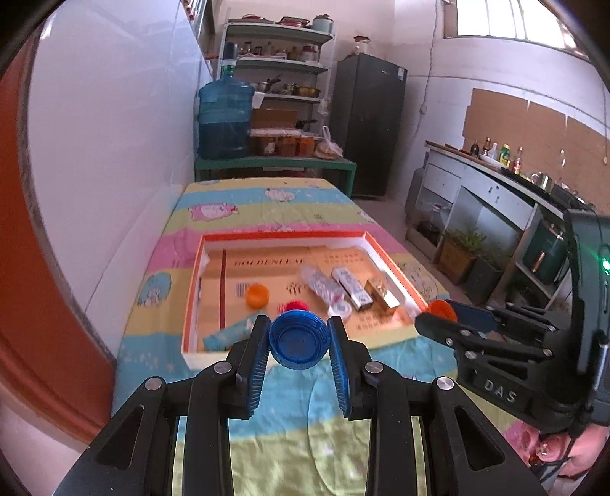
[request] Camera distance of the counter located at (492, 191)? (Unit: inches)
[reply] 35.5
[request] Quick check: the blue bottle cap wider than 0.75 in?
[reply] yes
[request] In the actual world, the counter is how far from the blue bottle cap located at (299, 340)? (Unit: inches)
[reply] 53.4
